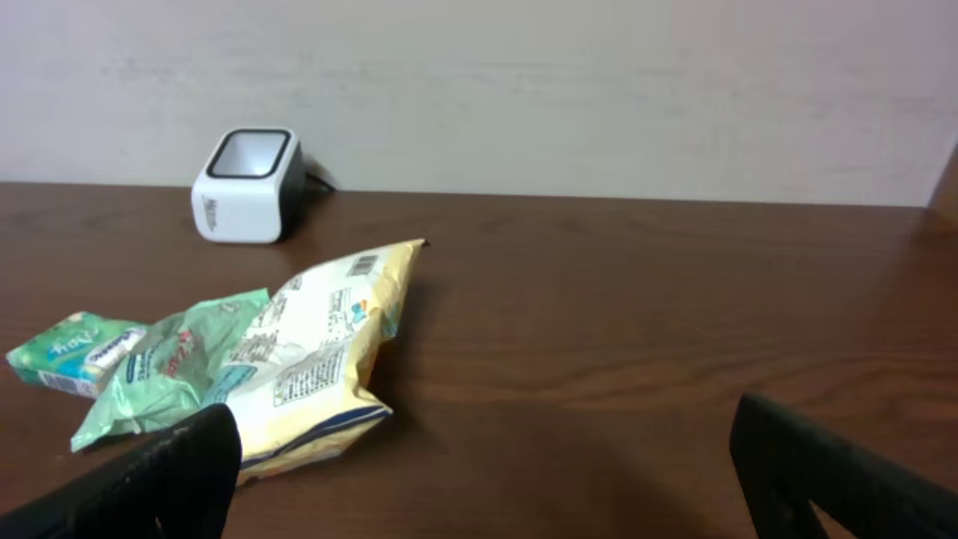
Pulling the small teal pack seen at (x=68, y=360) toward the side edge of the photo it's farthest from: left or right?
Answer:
right
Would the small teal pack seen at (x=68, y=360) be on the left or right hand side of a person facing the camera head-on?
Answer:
right
